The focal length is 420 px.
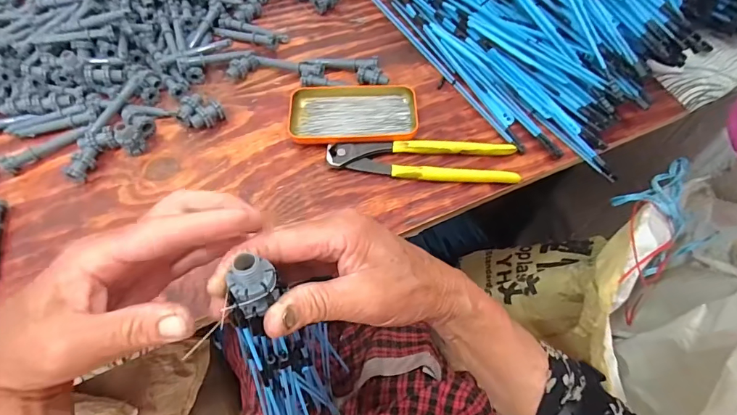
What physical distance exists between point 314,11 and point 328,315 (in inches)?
20.37

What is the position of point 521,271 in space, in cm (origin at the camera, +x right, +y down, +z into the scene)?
(30.3, 12.7, 82.9)

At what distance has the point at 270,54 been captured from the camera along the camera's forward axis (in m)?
0.562

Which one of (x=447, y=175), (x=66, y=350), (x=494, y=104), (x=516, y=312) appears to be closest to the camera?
(x=66, y=350)

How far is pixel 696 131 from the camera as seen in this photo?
0.757 metres

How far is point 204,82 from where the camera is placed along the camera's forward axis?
53.8 cm

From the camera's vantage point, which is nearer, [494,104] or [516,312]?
[494,104]

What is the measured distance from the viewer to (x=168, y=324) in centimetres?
21.8

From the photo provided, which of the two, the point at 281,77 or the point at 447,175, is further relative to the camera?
the point at 281,77

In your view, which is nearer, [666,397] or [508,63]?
[508,63]

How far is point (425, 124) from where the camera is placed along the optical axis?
0.499 meters

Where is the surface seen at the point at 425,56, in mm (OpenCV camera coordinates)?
(74, -196, 545)

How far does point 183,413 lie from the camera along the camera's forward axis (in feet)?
2.339

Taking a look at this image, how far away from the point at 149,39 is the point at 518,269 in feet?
2.422

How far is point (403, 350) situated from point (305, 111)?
0.336m

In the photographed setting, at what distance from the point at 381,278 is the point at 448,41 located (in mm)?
403

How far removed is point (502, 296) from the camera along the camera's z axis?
2.374ft

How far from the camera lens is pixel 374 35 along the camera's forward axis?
1.898 ft

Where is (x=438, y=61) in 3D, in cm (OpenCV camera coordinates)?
(9.0, -18.7, 53.7)

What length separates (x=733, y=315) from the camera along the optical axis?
1.703ft

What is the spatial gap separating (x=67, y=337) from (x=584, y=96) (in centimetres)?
50.5

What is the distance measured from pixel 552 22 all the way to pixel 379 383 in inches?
19.46

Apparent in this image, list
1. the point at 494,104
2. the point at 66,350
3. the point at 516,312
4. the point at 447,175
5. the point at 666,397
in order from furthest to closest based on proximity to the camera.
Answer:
the point at 516,312, the point at 666,397, the point at 494,104, the point at 447,175, the point at 66,350
